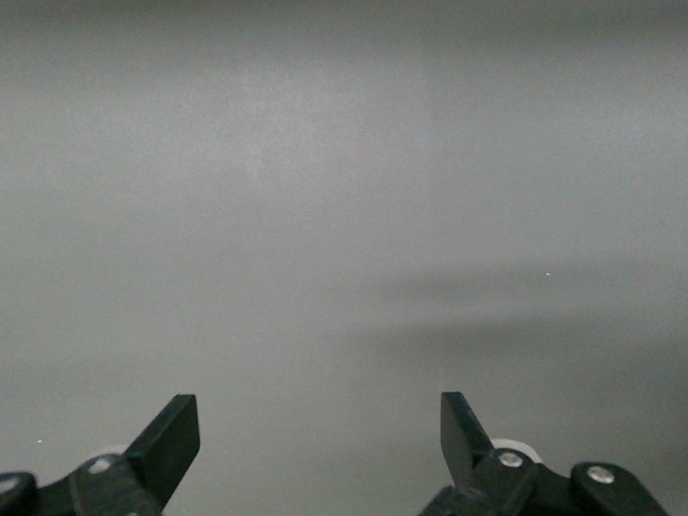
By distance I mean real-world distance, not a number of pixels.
Measured point to point, the point at 231,284 and the point at 531,238 are 37cm apart.
The z-distance from the camera to the point at 147,213 is 52cm.
The camera is separated from the point at 656,141 by 47cm.
The point at 531,238 lies at roughly 50cm from the camera.
Along the camera's viewing axis, the point at 231,284 is 53cm out.
The point at 124,27 is at a depth of 48cm.
